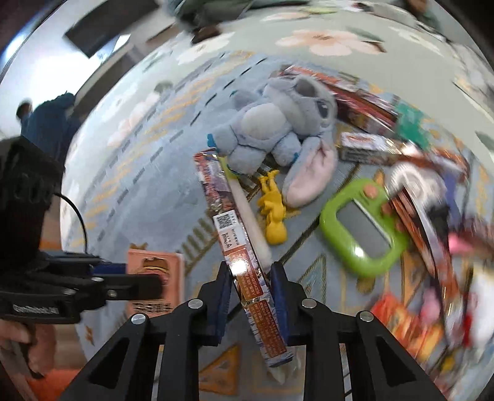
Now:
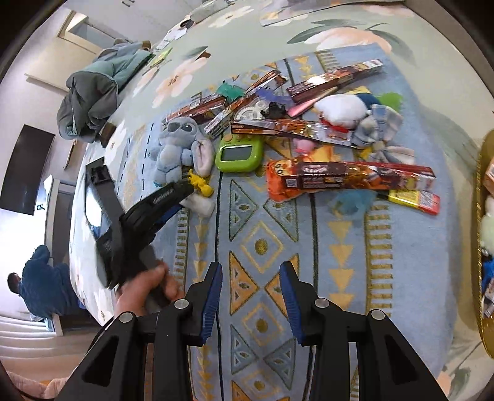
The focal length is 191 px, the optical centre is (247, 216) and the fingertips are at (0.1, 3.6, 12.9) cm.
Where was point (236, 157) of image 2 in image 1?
[358, 235]
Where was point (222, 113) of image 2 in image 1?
[383, 140]
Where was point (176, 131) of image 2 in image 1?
[304, 99]
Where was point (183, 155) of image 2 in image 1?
[284, 143]
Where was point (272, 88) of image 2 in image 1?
[454, 181]
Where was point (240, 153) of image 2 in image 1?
[368, 236]
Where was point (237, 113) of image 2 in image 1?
[401, 163]
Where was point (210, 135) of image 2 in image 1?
[344, 152]
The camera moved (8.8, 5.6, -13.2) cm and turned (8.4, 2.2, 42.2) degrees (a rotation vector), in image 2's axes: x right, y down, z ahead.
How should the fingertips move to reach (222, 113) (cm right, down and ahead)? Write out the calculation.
Same point in image 1: (383, 140)
Lens distortion: too large to triangulate
Depth by eye ~ 28.0 cm
Right of the camera ~ -4.1 cm
Down from the camera ~ -17.0 cm
Offset = (right, down, depth) - fingertips = (-4.1, -17.0, 28.0) - (0.1, 3.6, 12.9) = (-4.2, -20.6, 15.1) cm
Between the fingers? no
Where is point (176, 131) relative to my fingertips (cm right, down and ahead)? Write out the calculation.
Same point in image 1: (304, 99)
Lens distortion: too large to triangulate
Depth by eye ~ 27.7 cm
Right of the camera ~ -11.6 cm
Down from the camera ~ -13.9 cm
Offset = (right, down, depth) - fingertips = (-11.6, -13.9, 27.7) - (0.1, 3.6, 12.9) = (-11.7, -17.5, 14.8) cm
Between the fingers? no
